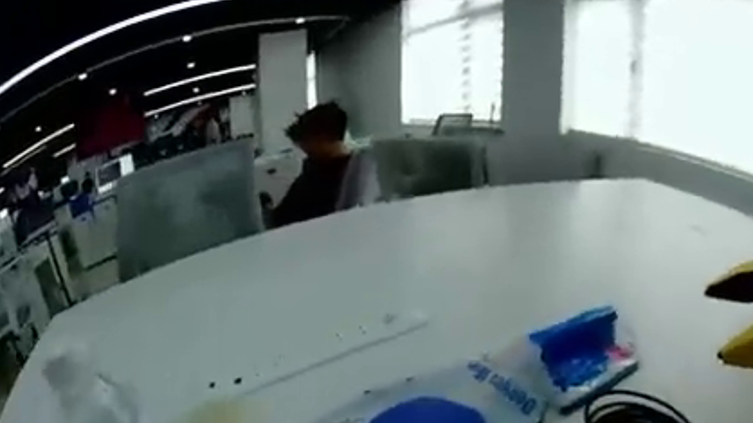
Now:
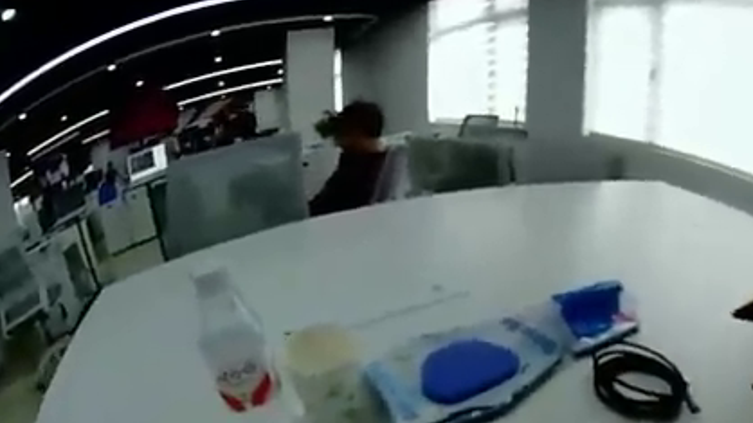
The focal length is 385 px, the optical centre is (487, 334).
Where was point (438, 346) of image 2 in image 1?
[386, 407]
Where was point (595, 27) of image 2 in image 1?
[573, 21]
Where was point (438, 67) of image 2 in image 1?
[412, 66]
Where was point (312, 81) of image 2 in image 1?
[285, 85]
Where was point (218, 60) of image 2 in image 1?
[191, 66]
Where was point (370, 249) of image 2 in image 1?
[320, 268]
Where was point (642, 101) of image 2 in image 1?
[622, 95]
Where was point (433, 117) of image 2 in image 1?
[406, 118]
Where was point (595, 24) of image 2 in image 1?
[573, 17]
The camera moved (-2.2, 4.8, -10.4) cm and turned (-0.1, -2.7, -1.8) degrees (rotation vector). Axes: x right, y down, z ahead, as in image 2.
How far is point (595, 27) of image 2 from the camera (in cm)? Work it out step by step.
In image 1: (573, 21)
Lens distortion: too large to triangulate
Depth ≈ 224.3 cm
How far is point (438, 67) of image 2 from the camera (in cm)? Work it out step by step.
In image 1: (412, 66)
Lens distortion: too large to triangulate
Depth ≈ 394.5 cm
